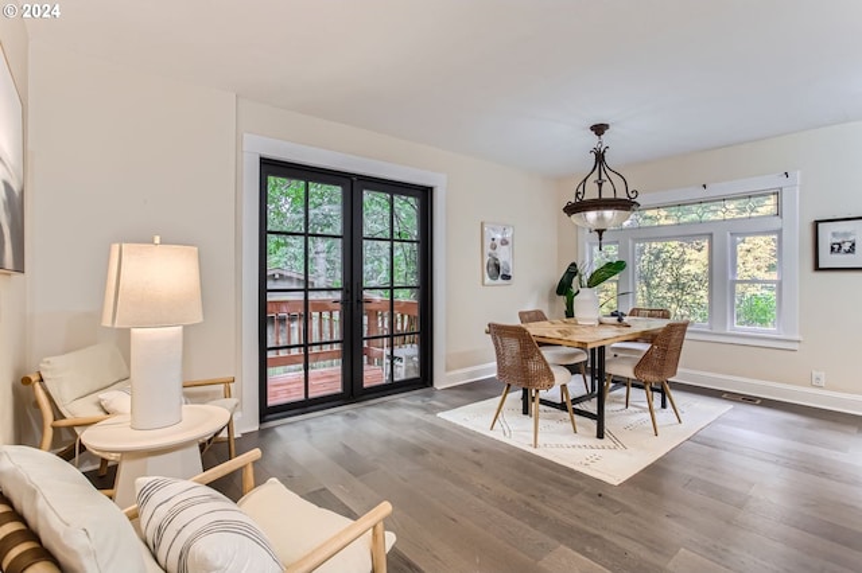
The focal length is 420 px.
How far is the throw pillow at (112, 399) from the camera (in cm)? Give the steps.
Opposite edges: (97, 401), (130, 401)
Physical size ≈ 17.4 cm
Apparent size = 130 - 97 = 33 px
Distance = focal length * physical size / apparent size = 420 * 17.4 / 33 = 221.5 cm
